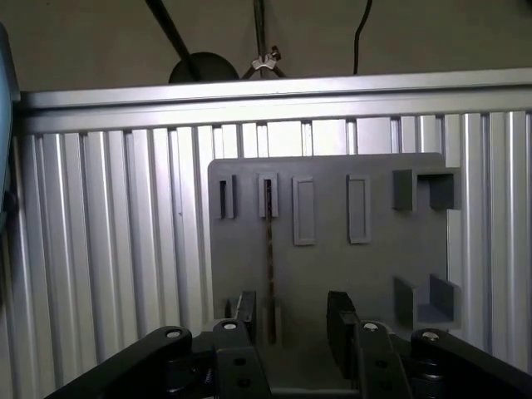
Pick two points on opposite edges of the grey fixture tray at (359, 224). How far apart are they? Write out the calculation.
Physical size ≈ 20.6 cm
Opposite edges: (212, 275), (445, 268)
Apparent size = √((445 - 212)² + (275 - 268)²) = 233 px
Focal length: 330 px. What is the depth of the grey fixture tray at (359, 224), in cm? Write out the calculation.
Distance = focal length × physical size / apparent size = 330 × 20.6 / 233 = 29.2 cm
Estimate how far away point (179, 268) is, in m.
0.30
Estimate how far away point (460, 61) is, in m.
1.07
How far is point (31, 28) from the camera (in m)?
1.07
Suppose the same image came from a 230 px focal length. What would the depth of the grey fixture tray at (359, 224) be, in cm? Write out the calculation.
Distance = focal length × physical size / apparent size = 230 × 20.6 / 233 = 20.3 cm
